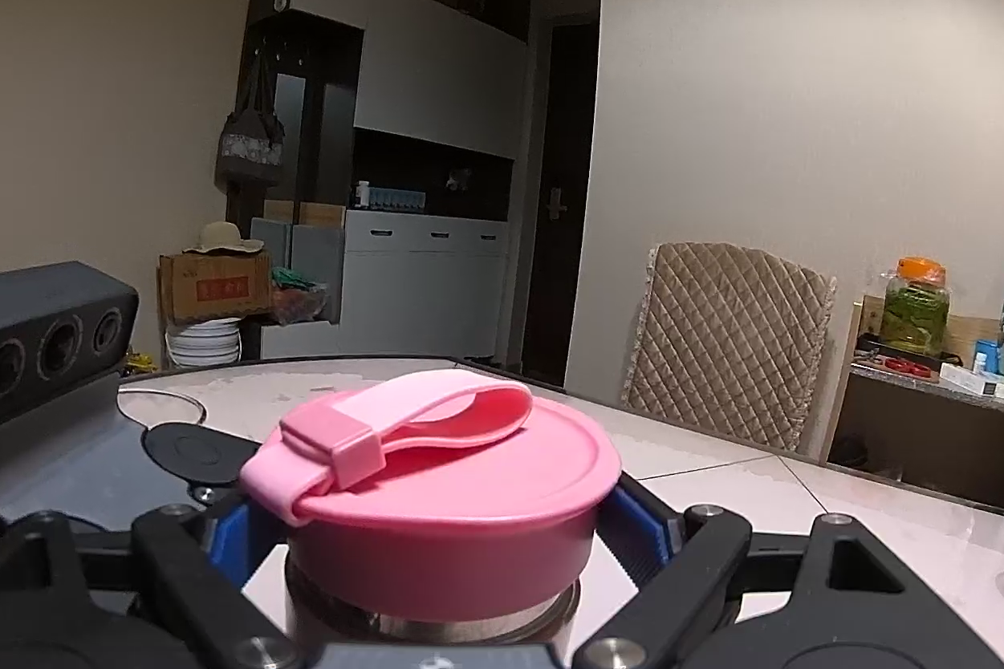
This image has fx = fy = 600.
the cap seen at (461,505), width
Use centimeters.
7.2 cm
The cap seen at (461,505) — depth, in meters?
0.110 m
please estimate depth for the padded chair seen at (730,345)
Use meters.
1.130 m
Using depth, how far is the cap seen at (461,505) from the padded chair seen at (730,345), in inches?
46.5 in
